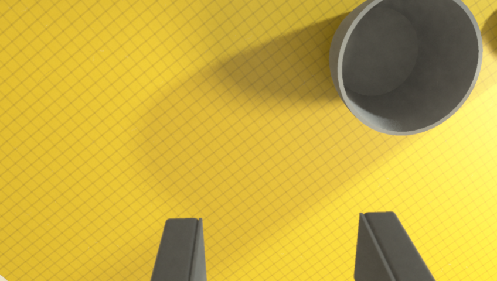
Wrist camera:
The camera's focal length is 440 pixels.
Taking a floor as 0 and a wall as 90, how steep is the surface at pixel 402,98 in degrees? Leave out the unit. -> 75
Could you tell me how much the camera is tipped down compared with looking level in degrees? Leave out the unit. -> 71
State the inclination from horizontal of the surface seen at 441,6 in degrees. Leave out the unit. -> 82
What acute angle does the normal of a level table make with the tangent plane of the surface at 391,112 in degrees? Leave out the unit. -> 12
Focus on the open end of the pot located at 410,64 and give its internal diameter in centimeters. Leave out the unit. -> 13
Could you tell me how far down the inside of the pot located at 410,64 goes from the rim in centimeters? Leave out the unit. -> 9
